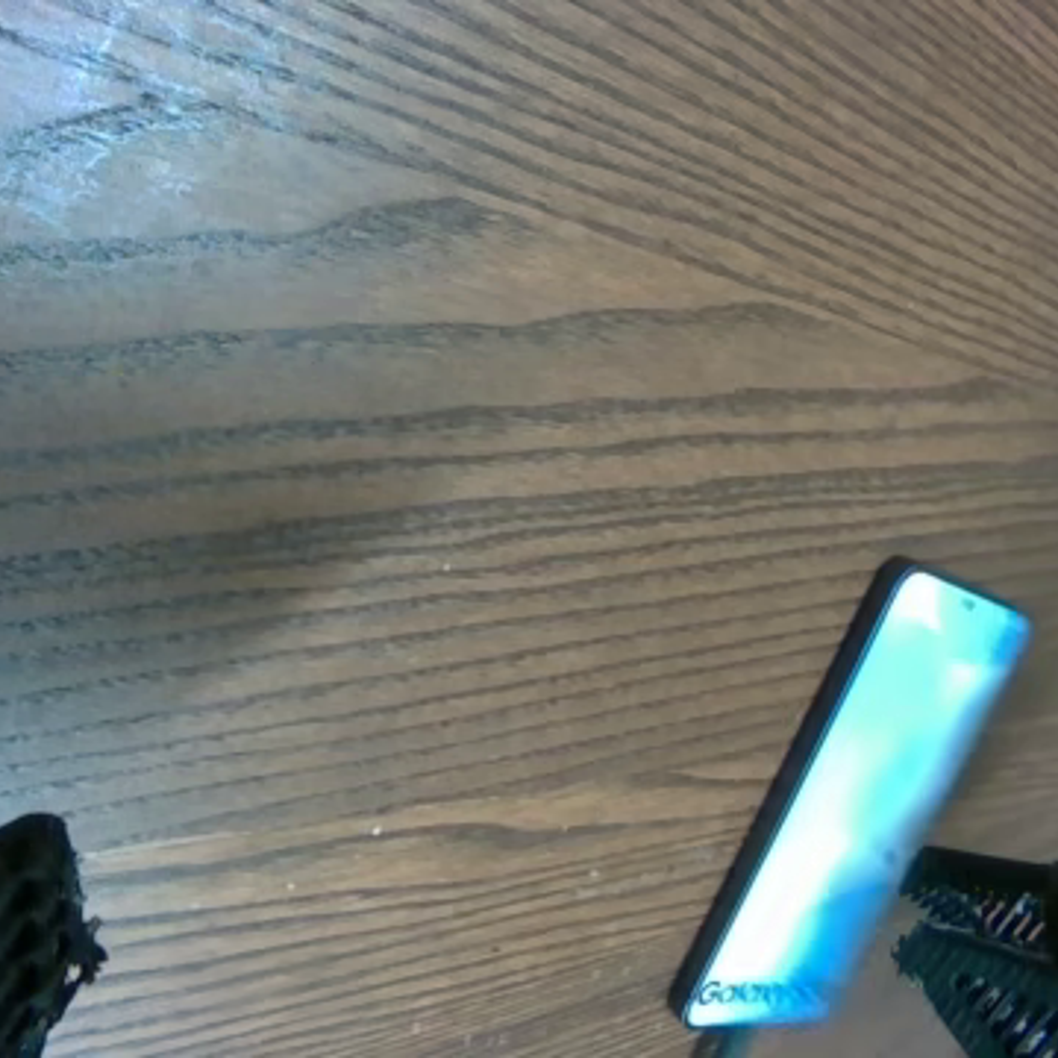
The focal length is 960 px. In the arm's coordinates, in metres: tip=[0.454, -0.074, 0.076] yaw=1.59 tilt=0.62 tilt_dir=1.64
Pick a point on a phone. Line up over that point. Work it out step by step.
Phone: pixel (936, 642)
Going straight down, the gripper lands at: (249, 564)
Error right in the picture ≈ 0.199 m
Error up in the picture ≈ -0.078 m
Picture right, in the arm's axes = (cos(yaw), sin(yaw)) = (cos(1.59), sin(1.59)) = (-0.019, 1.000)
Picture up, in the arm's axes = (-sin(yaw), cos(yaw)) = (-1.000, -0.019)
Move = error right · picture right + error up · picture up = 0.199 · (-0.019, 1.000) + (-0.078) · (-1.000, -0.019) = (0.074, 0.200) m
New position = tip + move = (0.454, -0.074) + (0.074, 0.200) = (0.528, 0.126) m
Length of the move = √(0.074² + 0.200²) = 0.213 m
Lined up before the move (within 0.02 m)? 0.213 ≥ 0.02, so no
